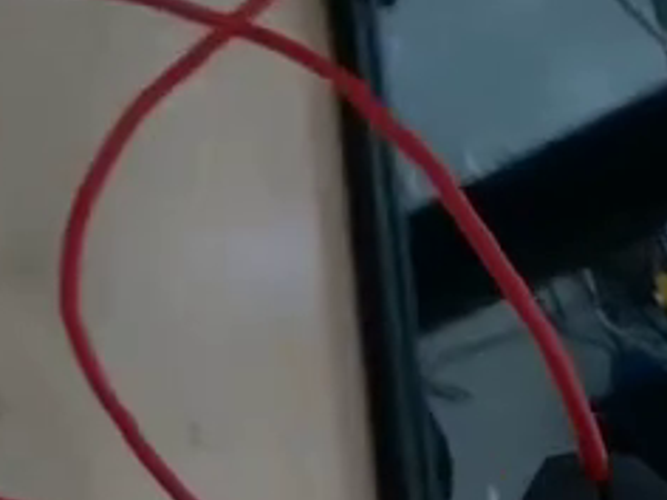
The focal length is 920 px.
the camera and the surface at column 504, row 26 more than 2 meters apart? Return a boolean.
=> True
Can you estimate how far the surface at column 459, row 88 is from the surface at column 349, row 185 (m)? Leave out the unit.
=> 1.95
depth of the surface at column 640, row 18 relative to the surface at column 445, row 272, how much more
Use m. Leave out the unit.
=> 2.73
